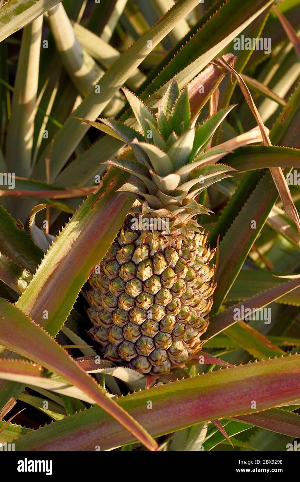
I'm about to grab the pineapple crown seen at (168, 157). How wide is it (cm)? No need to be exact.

~12 cm

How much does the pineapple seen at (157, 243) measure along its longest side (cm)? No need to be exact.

~30 cm

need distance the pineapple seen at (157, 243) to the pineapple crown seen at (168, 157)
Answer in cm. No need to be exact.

~9 cm

